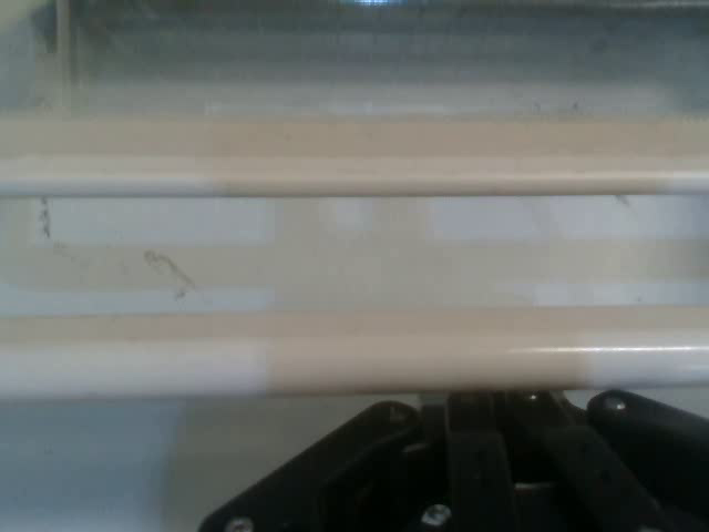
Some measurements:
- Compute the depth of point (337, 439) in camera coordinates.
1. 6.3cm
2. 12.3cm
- 2.
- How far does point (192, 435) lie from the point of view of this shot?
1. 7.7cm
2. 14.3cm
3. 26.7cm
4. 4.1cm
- 3.
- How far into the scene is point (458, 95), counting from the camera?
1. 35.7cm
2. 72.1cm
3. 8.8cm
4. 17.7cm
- 1.
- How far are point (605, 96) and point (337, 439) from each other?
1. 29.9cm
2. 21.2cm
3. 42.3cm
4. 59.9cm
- 1.
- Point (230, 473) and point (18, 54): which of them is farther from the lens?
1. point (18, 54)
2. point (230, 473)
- 1.
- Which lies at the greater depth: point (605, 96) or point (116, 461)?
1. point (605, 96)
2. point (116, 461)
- 1.
